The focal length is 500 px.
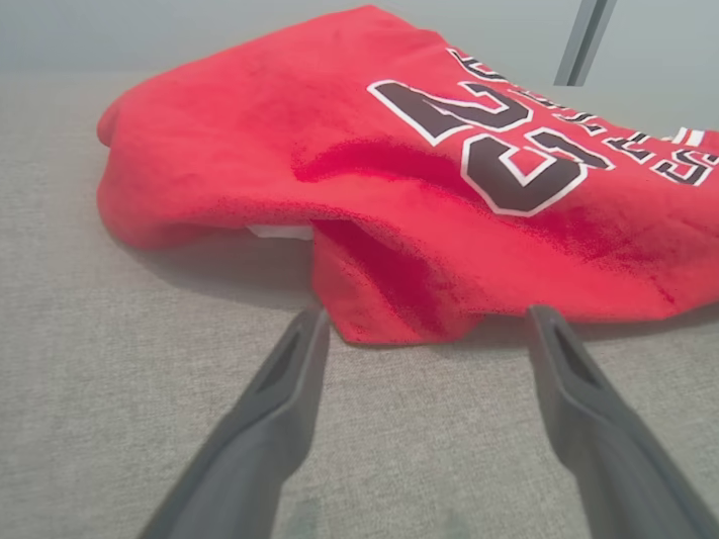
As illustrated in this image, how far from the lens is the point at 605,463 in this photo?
65 mm

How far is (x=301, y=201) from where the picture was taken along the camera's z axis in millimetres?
173

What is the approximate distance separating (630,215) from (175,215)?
0.174 m

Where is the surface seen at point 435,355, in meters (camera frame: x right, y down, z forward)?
(0.029, 0.033, 0.192)

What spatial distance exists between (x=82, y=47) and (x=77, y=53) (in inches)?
0.40

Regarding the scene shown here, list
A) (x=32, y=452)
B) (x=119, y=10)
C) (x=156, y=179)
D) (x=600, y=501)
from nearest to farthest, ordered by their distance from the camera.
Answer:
(x=600, y=501) → (x=32, y=452) → (x=156, y=179) → (x=119, y=10)

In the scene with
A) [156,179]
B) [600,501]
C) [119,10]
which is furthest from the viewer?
[119,10]

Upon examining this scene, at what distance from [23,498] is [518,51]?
771 millimetres

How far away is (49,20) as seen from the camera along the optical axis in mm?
581

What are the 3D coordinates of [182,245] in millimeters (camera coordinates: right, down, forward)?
(-74, -10, 220)

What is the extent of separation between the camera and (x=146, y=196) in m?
0.192

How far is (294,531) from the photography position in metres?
0.149

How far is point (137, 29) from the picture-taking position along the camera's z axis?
60.3cm

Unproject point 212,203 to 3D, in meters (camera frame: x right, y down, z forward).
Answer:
(-0.050, -0.023, 0.178)

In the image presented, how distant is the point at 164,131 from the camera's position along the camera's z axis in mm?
200

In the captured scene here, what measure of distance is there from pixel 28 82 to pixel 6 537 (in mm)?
289

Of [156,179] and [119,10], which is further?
[119,10]

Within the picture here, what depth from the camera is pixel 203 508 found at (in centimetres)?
6.7

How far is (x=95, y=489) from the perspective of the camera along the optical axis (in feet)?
0.503

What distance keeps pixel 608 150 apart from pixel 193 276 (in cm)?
18.9

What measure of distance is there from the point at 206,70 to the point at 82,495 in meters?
0.168

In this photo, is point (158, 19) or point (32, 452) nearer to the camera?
point (32, 452)
